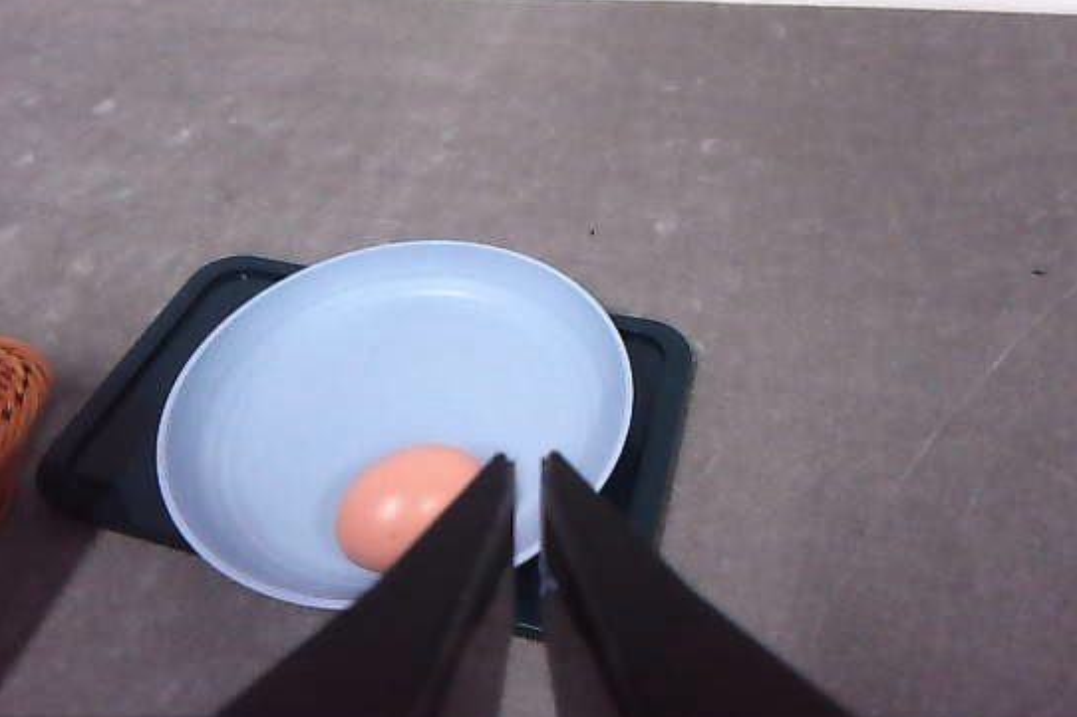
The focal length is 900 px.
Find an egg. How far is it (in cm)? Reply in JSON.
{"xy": [402, 493], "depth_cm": 33.1}
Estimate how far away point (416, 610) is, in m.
0.081
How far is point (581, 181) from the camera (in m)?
0.550
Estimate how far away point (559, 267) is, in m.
0.491
